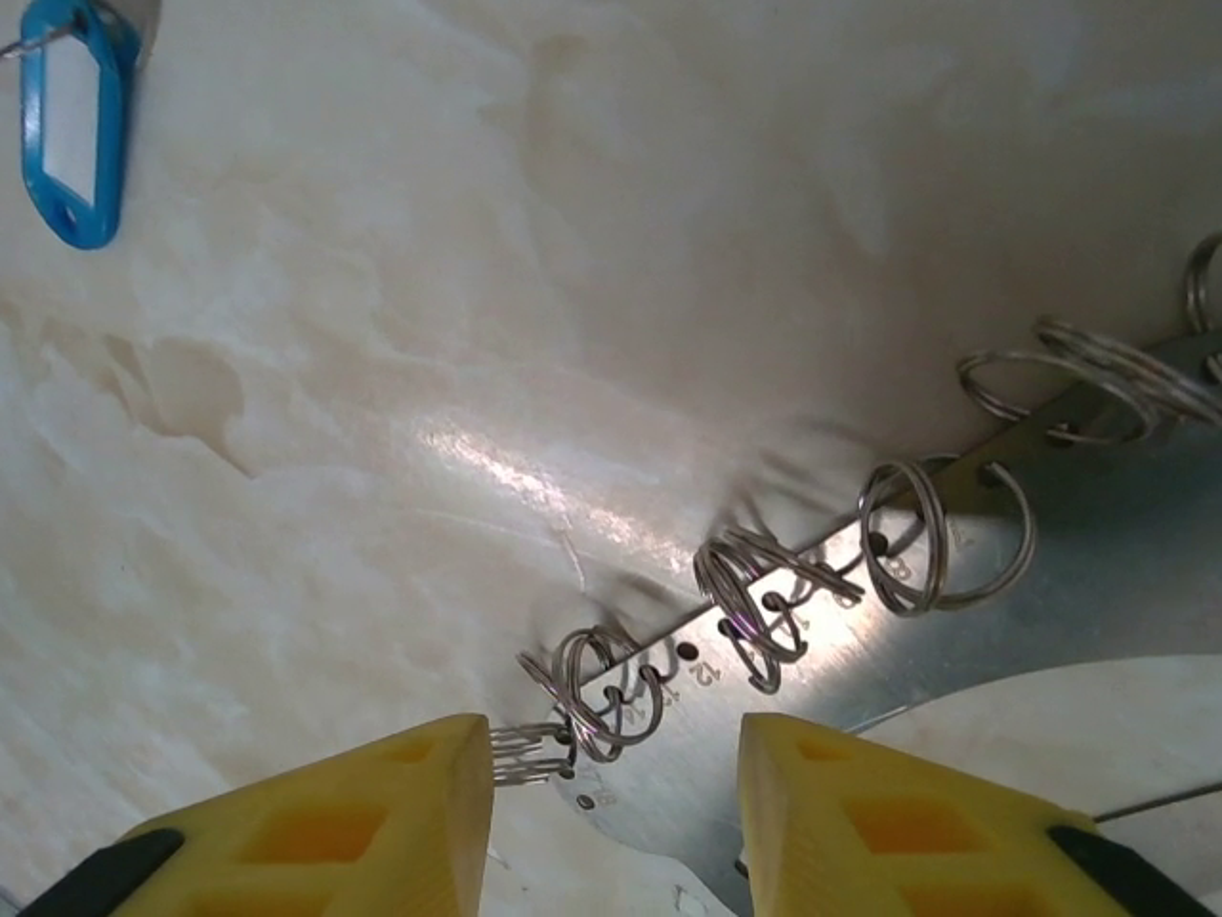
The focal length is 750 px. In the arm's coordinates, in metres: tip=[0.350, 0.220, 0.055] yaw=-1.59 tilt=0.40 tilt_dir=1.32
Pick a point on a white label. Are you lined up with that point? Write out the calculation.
White label: at (73, 75)
Going straight down, the gripper lands at: (712, 584)
Offset right in the picture ~ -0.122 m
Offset up in the picture ~ 0.086 m
Picture right, in the arm's axes = (cos(yaw), sin(yaw)) = (cos(-1.59), sin(-1.59)) = (-0.019, -1.000)
Picture up, in the arm's axes = (-sin(yaw), cos(yaw)) = (1.000, -0.019)
Move = offset right * picture right + offset up * picture up = -0.122 * (-0.019, -1.000) + 0.086 * (1.000, -0.019) = (0.088, 0.120) m
New position = tip + move = (0.350, 0.220) + (0.088, 0.120) = (0.438, 0.340) m
Length of the move = sqrt(0.088**2 + 0.120**2) = 0.149 m
Lined up (within 0.02 m)? 0.149 >= 0.02, so no
